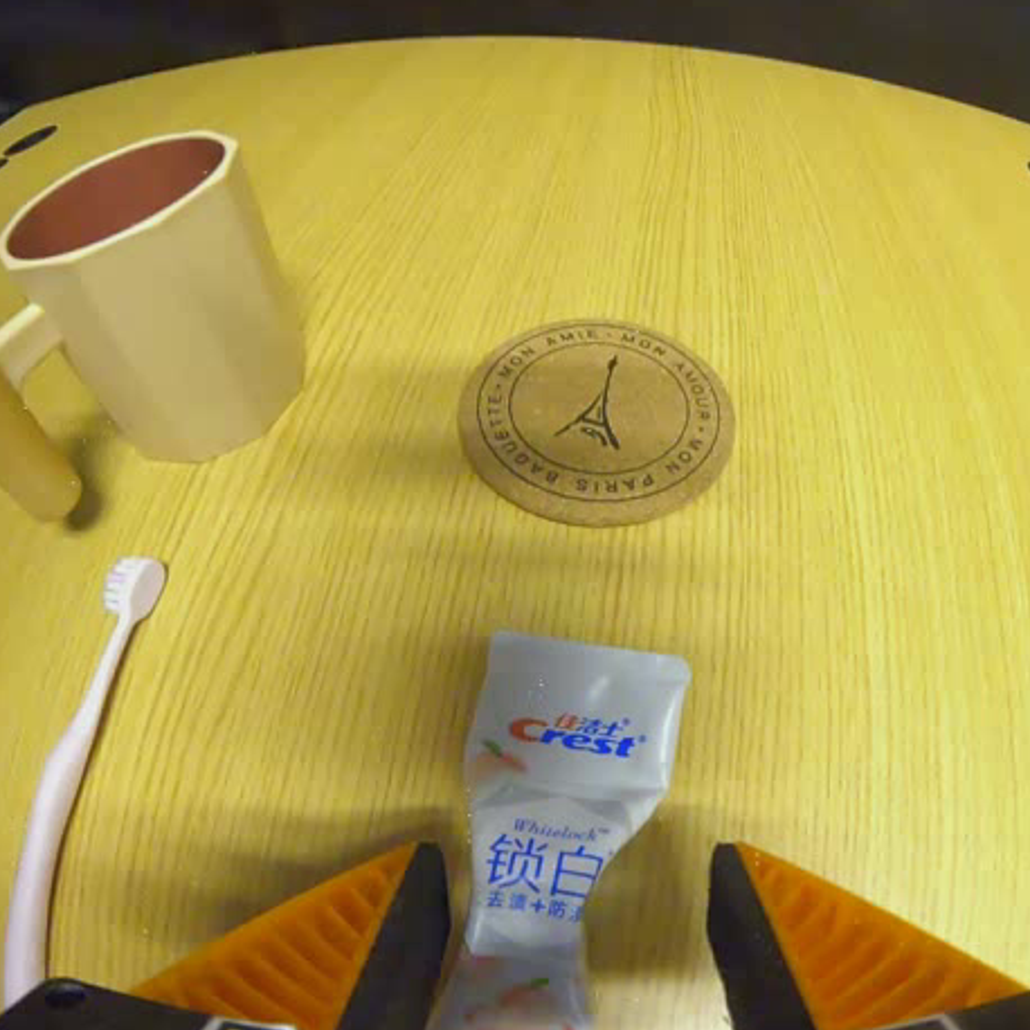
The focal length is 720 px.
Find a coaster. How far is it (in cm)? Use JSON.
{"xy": [594, 408], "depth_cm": 24.5}
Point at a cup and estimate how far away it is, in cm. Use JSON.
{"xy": [133, 250], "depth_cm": 15.2}
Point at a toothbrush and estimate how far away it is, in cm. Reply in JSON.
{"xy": [133, 581], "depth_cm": 19.8}
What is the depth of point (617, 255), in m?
0.292
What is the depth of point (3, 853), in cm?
16.1
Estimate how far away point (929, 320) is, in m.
0.276
